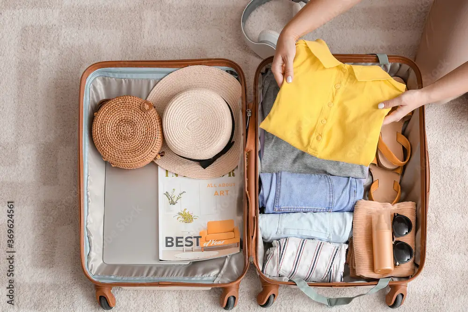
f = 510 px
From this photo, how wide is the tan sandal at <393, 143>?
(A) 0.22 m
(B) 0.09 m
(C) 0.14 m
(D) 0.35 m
B
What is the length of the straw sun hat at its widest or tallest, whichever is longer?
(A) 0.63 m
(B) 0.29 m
B
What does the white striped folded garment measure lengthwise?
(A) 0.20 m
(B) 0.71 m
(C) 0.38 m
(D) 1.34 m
A
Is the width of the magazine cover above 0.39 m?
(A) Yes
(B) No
B
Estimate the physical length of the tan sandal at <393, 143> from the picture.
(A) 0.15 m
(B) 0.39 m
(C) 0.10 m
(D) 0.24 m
D
